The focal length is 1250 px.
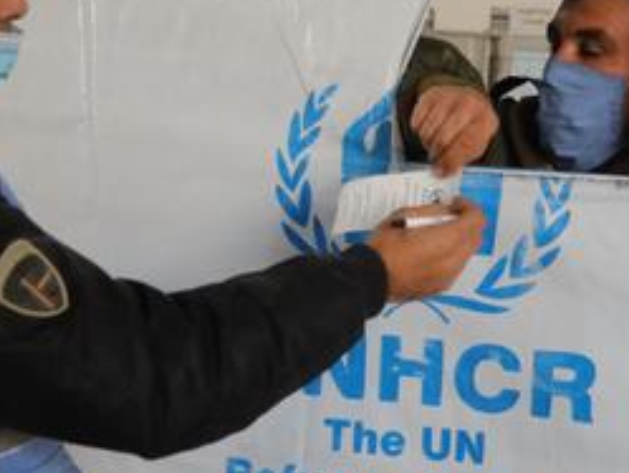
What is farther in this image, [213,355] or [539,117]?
[539,117]

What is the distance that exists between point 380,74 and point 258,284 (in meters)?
0.56

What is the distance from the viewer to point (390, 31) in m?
1.57

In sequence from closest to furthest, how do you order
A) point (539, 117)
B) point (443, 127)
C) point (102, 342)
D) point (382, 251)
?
point (102, 342), point (382, 251), point (443, 127), point (539, 117)

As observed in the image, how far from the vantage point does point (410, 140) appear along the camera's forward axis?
1.73 meters

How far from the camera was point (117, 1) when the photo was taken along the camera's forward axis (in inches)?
65.8

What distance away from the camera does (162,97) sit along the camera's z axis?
1663 millimetres

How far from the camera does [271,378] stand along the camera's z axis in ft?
3.45

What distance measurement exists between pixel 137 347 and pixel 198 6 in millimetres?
730

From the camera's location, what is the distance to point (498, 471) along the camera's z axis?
1.56 metres

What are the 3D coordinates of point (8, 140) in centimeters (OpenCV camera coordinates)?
(-40, -12, 172)

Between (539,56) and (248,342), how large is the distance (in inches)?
130

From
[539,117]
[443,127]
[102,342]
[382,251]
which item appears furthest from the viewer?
[539,117]

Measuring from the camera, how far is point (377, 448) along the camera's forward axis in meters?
1.61

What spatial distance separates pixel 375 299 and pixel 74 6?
0.75 m

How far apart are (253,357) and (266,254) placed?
60cm

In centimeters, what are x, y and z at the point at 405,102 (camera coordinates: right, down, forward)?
(12, -18, 170)

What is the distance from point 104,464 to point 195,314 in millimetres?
746

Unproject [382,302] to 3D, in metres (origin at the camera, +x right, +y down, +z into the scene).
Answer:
(0.06, 0.06, 1.15)

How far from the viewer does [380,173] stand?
158 centimetres

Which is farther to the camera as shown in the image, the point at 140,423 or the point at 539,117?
the point at 539,117

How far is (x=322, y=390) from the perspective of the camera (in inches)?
63.9
